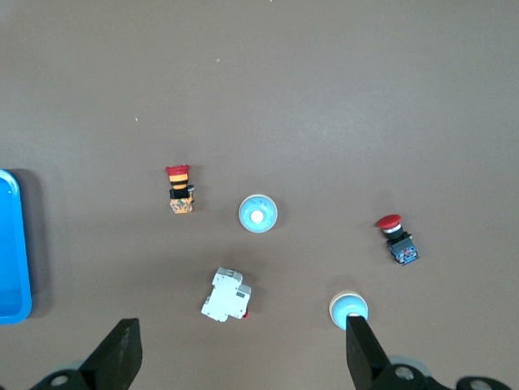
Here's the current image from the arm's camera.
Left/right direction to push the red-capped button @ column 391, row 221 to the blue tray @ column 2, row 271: left.
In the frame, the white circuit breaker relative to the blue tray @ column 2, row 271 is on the right.
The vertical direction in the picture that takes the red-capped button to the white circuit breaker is down.
